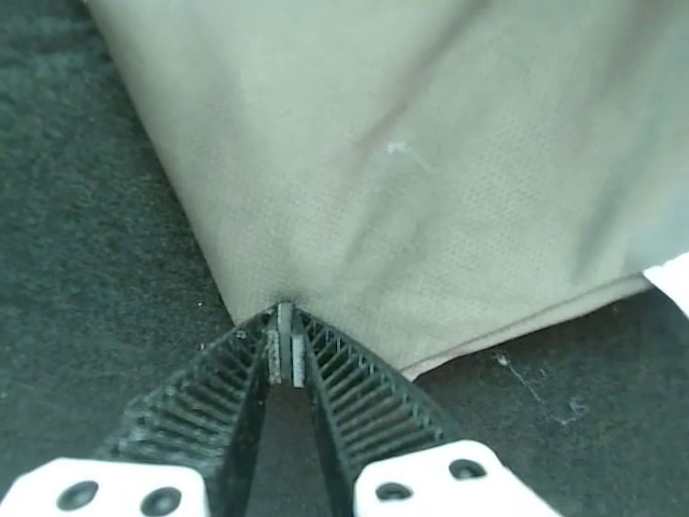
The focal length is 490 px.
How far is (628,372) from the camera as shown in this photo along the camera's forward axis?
0.147m

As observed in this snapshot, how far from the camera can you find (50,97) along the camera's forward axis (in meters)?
0.129

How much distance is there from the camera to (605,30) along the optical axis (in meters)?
0.135

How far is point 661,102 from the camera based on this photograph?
0.453 ft

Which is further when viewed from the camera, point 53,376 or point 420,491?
point 53,376

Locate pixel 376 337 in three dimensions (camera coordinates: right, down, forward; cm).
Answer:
(1.3, 2.5, 14.3)

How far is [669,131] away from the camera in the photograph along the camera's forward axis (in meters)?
0.136

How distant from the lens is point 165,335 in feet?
0.466

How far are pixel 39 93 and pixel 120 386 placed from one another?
8.4cm

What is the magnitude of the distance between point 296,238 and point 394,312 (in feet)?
0.117

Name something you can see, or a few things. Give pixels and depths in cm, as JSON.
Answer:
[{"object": "grey shirt", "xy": [430, 173], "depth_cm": 14.0}]

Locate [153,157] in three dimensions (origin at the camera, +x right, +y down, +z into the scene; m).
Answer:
(-0.048, -0.025, 0.133)

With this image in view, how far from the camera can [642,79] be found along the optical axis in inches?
5.45

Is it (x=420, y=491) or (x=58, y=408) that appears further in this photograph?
(x=58, y=408)

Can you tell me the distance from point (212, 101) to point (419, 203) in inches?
2.51

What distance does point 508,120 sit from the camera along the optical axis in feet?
0.456

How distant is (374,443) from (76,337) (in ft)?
0.312
